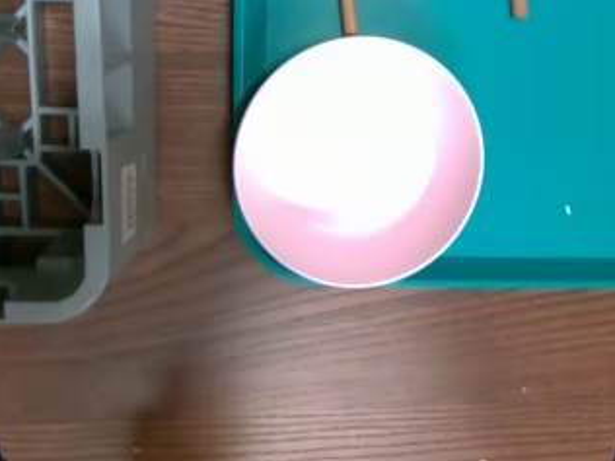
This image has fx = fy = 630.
Which object lies further away from the lens, the pale pink bowl near (359, 162) or the point at (191, 456)? Answer: The point at (191, 456).
Tell me the distance from the camera to the point at (380, 300). Answer: 37.4 cm.
For this image, determine the depth of the point at (127, 176). Answer: 26.9 cm.
how far past the point at (111, 69) is the point at (61, 458), depth-wise Answer: 14.1 cm.
Depth of the point at (397, 4) from the viewer? Answer: 32.7 cm.
